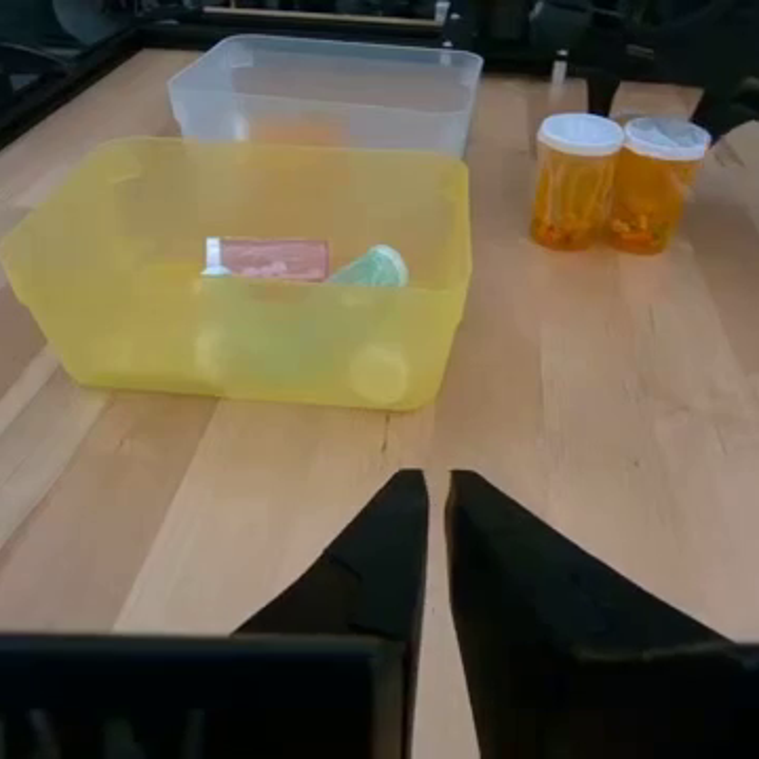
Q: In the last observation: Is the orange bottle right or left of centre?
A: Right
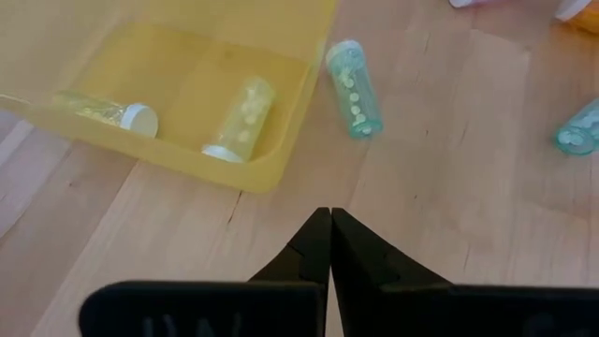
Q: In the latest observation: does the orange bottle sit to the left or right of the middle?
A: Right
